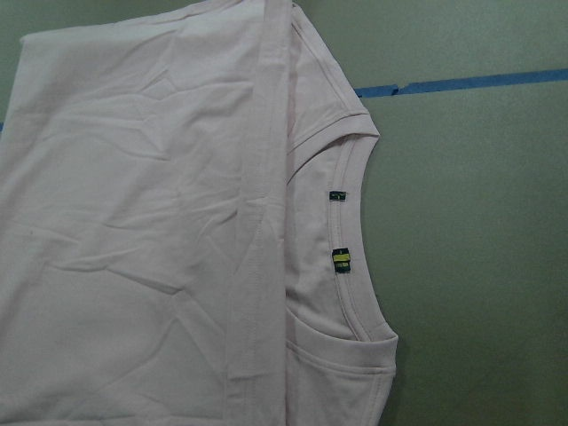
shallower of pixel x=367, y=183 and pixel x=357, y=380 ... Pixel x=357, y=380.
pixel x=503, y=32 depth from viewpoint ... 33 cm.
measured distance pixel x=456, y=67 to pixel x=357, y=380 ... 25 cm.
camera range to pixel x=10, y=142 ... 41 cm.
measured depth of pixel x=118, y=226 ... 35 cm.
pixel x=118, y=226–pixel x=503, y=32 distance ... 36 cm.
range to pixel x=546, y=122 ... 30 cm.
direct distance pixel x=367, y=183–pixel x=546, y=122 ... 14 cm.
